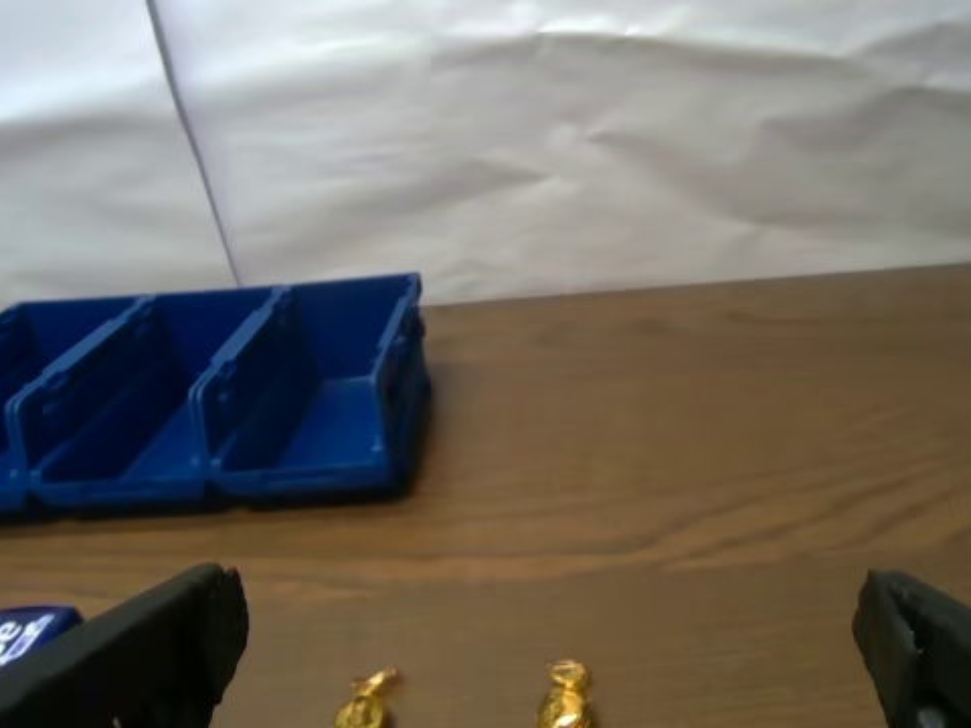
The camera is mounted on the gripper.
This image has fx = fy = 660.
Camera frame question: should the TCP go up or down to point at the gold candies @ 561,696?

down

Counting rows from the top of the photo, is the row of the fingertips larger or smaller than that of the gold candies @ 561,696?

smaller

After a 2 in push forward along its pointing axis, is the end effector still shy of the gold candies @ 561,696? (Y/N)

Y

